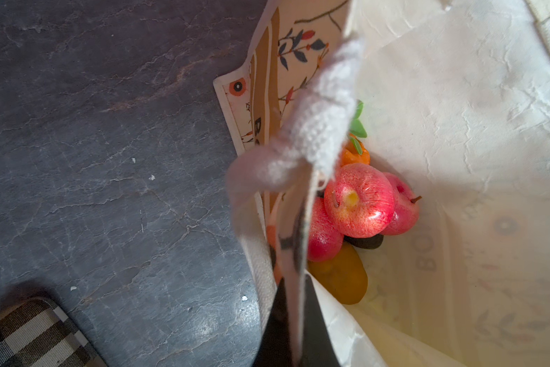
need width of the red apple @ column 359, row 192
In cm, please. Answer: 5.6 centimetres
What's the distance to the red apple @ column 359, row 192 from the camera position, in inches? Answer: 7.5 inches
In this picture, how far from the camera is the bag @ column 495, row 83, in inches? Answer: 8.6 inches
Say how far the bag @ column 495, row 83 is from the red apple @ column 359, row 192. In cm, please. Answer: 16.2 centimetres
